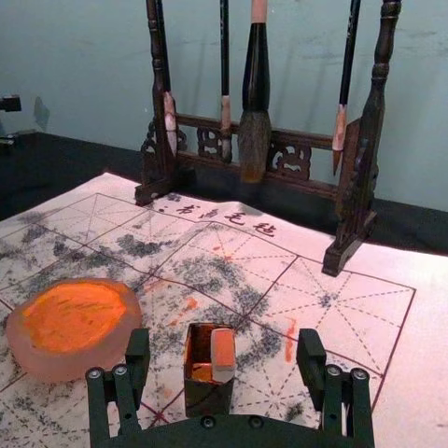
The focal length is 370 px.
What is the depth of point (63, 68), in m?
0.698
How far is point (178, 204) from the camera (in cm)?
45.8
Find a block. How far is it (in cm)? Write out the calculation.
Pixel: (223, 349)
Edges: (210, 355), (235, 355)
Apparent size = 235 - 210 = 25 px
Actual size: about 1.2 cm
Depth = focal length * actual size / apparent size = 370 * 1.2 / 25 = 17.8 cm
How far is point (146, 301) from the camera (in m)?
0.304
